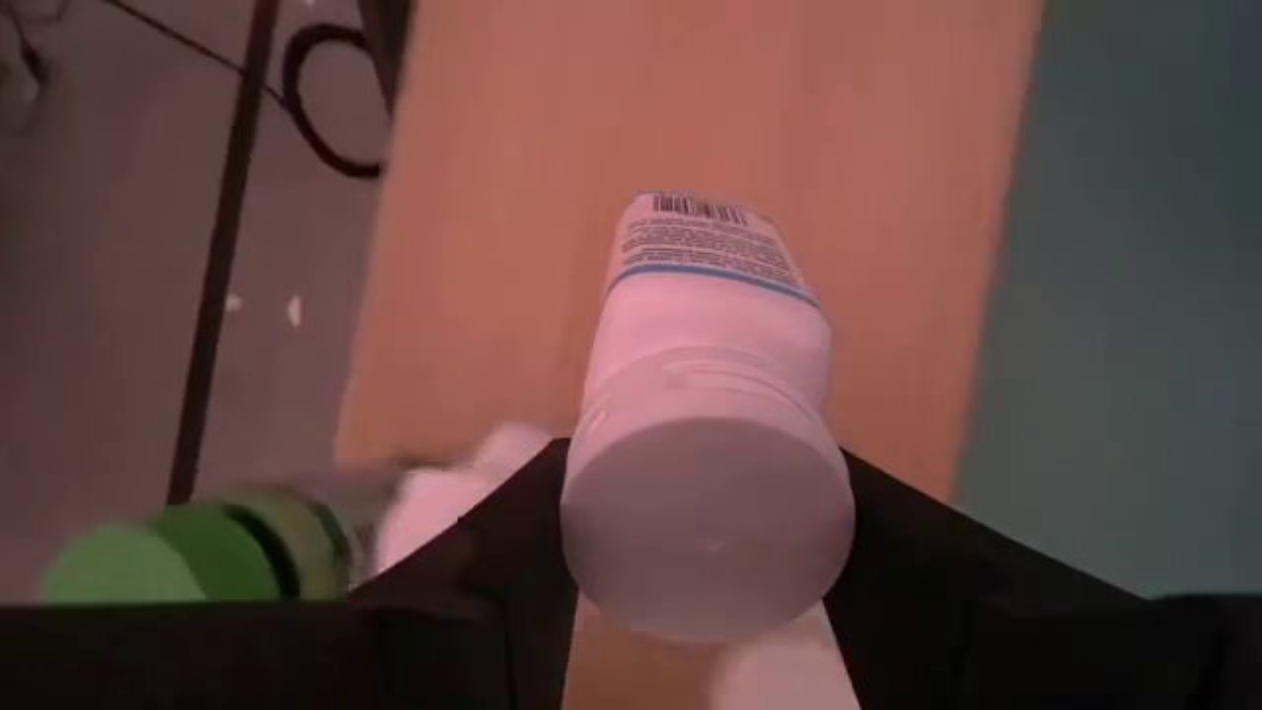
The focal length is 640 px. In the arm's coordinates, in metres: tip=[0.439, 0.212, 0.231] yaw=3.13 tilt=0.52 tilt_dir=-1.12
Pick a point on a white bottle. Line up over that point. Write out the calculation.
White bottle: at (706, 448)
Where the gripper would land: (695, 471)
Gap right in the picture ≈ 0.008 m
Gap up in the picture ≈ 0.005 m
Picture right, in the arm's axes = (cos(yaw), sin(yaw)) = (cos(3.13), sin(3.13)) = (-1.000, 0.012)
Picture up, in the arm's axes = (-sin(yaw), cos(yaw)) = (-0.012, -1.000)
Move = gap right × picture right + gap up × picture up = 0.008 × (-1.000, 0.012) + 0.005 × (-0.012, -1.000) = (-0.008, -0.005) m
Target = tip + move = (0.439, 0.212) + (-0.008, -0.005) = (0.431, 0.207) m
Distance to move = √((-0.008)² + (-0.005)²) = 0.009 m
Lined up to begin with (within 0.02 m)? 0.009 < 0.02, so yes
